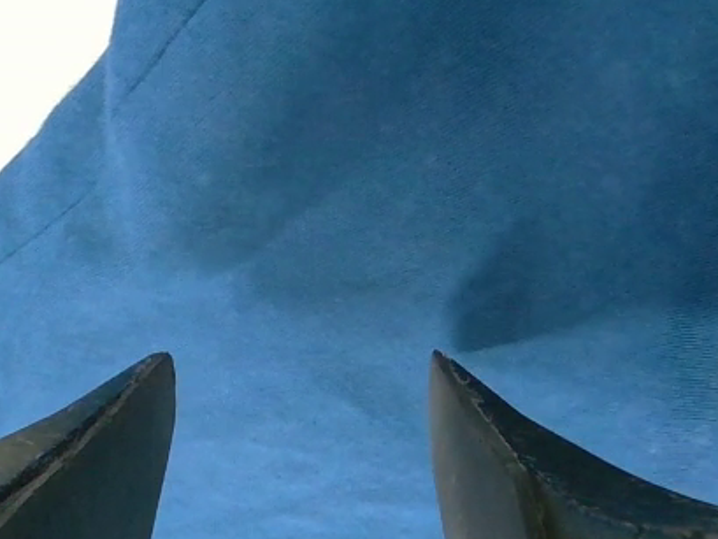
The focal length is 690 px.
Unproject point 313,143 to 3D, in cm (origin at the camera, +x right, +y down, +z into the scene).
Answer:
(-0.9, -2.4, 13.3)

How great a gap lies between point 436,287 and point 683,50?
0.209 feet

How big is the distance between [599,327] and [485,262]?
27 mm

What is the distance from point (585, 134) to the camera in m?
0.121

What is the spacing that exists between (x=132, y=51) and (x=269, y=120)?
27 millimetres

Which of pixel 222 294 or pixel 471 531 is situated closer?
pixel 471 531

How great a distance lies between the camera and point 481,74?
11.9 cm

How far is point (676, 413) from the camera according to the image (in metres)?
0.153

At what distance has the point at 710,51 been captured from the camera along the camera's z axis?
109mm

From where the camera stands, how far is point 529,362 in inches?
6.08

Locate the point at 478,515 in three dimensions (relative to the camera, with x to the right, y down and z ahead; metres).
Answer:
(0.017, 0.035, 0.099)

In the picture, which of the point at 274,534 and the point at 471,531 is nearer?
the point at 471,531

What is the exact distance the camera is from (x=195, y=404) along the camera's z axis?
7.59 inches

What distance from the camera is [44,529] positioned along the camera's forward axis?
7.9cm

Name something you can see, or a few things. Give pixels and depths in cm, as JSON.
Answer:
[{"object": "t-shirt", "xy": [450, 93], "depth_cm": 12.2}]

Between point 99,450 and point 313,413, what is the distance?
0.289 ft

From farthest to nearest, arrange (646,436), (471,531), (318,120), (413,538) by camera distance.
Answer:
(413,538) > (646,436) > (318,120) > (471,531)

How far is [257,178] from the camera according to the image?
0.140 m
